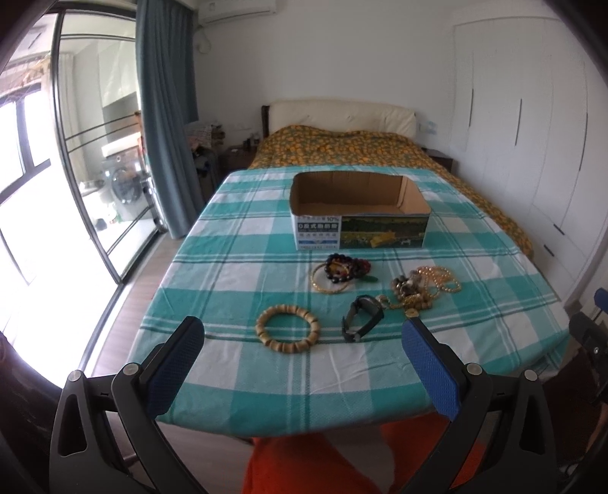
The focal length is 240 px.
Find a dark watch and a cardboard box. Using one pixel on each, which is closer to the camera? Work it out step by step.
Dark watch: pixel (366, 302), depth ~ 32.6 cm
Cardboard box: pixel (387, 215), depth ~ 41.5 cm
Depths: 32.6 < 41.5
Closer to the camera: dark watch
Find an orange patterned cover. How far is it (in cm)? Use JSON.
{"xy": [294, 144], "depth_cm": 206.3}
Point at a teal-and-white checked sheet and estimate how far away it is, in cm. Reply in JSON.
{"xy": [237, 265], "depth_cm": 44.2}
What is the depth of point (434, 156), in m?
2.26
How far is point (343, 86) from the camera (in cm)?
209.5
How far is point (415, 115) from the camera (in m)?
2.16
